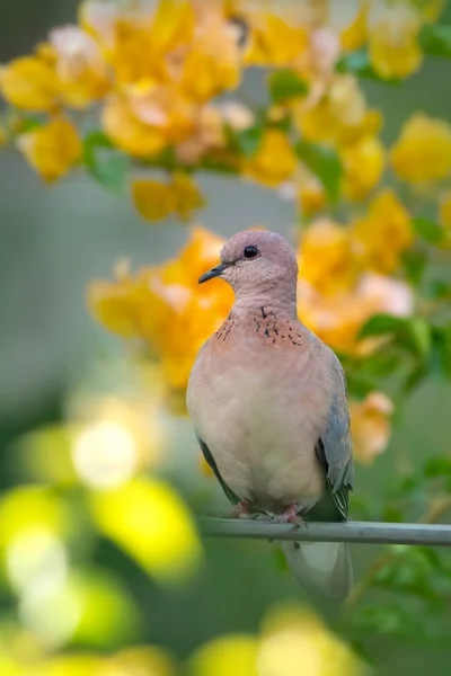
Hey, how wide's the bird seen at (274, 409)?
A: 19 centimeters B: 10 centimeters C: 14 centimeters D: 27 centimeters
B
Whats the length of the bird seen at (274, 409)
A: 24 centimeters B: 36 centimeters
A
